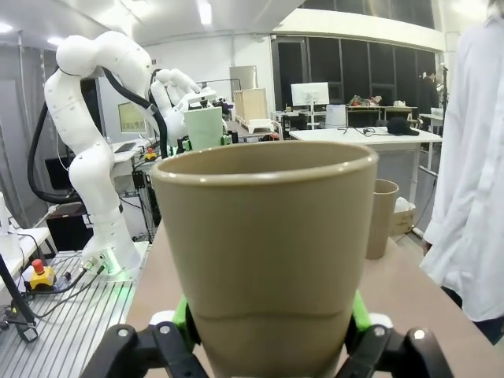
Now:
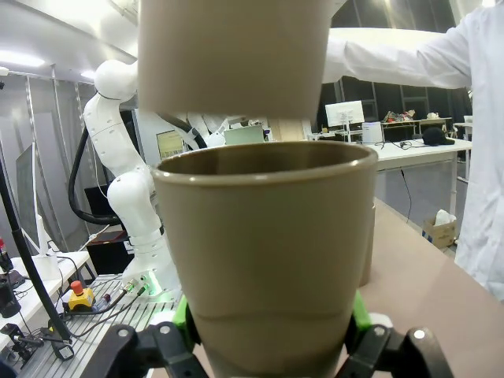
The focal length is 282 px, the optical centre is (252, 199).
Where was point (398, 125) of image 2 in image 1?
[363, 109]
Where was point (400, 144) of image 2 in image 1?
[363, 130]
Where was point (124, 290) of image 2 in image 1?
[84, 269]
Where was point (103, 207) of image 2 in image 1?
[63, 180]
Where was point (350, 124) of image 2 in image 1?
[315, 105]
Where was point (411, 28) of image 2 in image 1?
[387, 16]
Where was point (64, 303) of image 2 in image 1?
[25, 282]
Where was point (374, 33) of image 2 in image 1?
[348, 18]
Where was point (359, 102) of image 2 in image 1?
[326, 84]
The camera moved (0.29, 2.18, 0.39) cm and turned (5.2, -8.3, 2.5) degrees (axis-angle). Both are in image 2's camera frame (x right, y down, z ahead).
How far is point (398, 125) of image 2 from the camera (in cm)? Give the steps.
Match in image 1: (363, 109)
Lens distortion: too large to triangulate
Depth by eye ≈ 545.9 cm
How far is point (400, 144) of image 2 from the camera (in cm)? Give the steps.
Match in image 1: (363, 130)
Lens distortion: too large to triangulate
Depth by eye ≈ 199.7 cm
